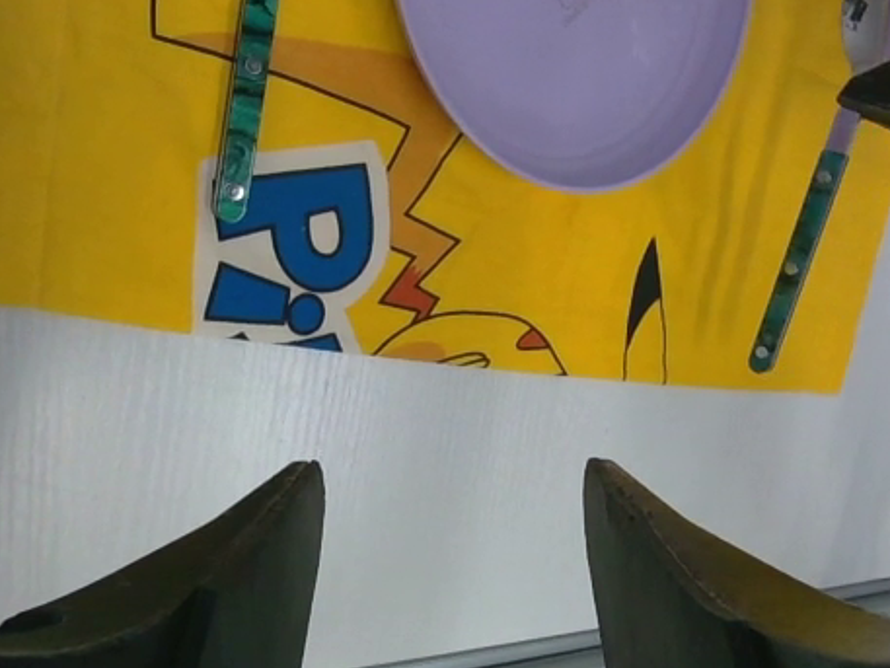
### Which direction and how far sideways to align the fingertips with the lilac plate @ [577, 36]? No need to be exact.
Right 2 inches

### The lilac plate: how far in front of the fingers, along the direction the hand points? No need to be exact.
Approximately 10 inches

